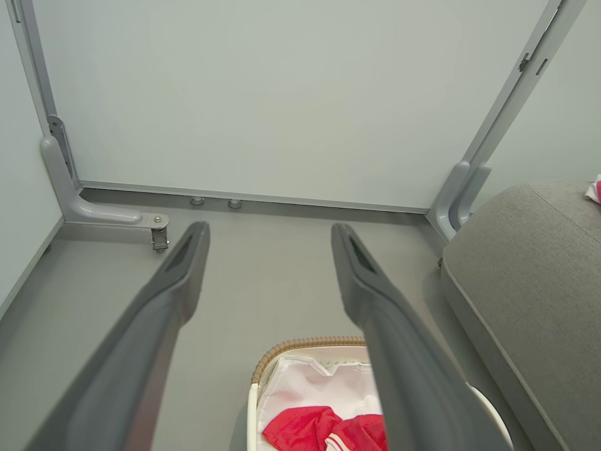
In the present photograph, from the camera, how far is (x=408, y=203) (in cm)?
89.2

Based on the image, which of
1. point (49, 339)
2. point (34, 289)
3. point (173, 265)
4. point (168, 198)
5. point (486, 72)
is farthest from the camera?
point (168, 198)

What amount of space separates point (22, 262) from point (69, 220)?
0.473 ft

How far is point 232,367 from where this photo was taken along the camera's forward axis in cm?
52.2

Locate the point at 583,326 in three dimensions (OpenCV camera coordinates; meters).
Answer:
(0.372, 0.134, 0.434)

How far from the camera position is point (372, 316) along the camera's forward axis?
77mm

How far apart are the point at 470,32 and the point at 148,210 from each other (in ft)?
2.71

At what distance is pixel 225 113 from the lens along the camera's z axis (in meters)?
0.63

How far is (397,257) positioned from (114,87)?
776 millimetres

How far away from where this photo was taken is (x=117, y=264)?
0.61m

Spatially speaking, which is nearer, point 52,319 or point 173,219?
point 52,319

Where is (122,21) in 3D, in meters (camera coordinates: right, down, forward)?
(-0.314, -0.365, 0.485)

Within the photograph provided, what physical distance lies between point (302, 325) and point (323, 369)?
0.573ft

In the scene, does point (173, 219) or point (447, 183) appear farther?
point (447, 183)

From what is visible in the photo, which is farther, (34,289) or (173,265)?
(34,289)

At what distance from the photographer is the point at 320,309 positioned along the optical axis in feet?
2.17

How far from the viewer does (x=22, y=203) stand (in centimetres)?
43.2

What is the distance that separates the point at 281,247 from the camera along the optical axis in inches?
30.32

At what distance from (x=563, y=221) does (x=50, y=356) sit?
839 mm

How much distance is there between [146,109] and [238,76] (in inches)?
8.03

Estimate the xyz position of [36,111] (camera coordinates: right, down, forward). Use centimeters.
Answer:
(-44.1, -19.2, 44.2)

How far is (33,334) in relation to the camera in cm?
46.5

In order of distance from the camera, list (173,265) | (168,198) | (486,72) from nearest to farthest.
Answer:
(173,265)
(486,72)
(168,198)
